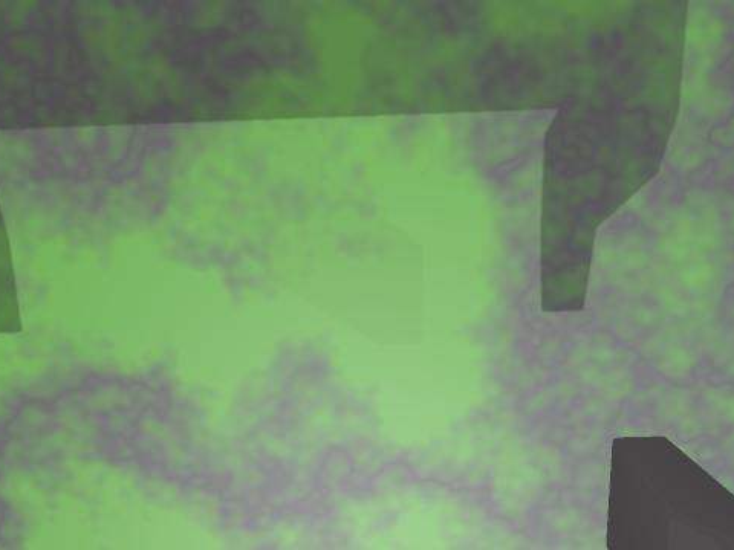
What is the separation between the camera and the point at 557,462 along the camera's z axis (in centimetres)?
14.6

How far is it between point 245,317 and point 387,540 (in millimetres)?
55

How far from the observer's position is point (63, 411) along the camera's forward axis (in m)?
0.139

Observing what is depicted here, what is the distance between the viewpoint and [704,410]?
0.145 m

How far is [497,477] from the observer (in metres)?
0.146

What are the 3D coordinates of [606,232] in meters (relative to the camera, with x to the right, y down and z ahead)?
(0.043, -0.008, 0.135)

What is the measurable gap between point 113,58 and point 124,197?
24 millimetres

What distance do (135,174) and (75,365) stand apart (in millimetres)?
38

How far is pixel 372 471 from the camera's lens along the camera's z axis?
0.145 m

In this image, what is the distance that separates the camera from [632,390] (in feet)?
0.469

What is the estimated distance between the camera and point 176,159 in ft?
0.421

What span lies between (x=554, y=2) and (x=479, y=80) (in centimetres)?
1.7

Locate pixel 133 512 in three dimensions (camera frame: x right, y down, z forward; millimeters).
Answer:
(-46, 47, 145)

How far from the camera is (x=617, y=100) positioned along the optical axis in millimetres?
129

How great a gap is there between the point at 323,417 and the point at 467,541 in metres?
0.040

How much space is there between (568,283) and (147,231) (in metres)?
0.077

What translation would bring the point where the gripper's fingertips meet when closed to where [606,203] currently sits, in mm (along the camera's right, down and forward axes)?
(55, -46, 27)

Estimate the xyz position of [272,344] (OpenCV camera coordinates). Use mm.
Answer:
(-18, 13, 138)

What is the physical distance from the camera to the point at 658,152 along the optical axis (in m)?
0.132
